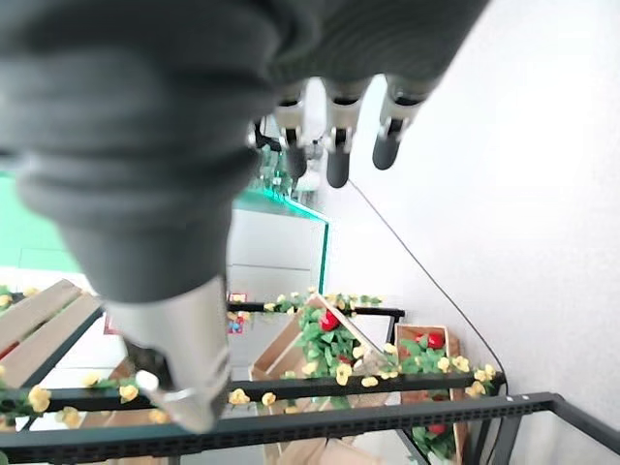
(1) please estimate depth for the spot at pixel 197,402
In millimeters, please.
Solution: 105mm
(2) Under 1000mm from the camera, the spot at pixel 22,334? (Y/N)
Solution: Y
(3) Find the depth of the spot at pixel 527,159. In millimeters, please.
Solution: 868mm
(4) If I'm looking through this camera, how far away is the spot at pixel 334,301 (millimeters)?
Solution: 1208mm
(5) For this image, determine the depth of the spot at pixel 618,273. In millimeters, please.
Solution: 662mm
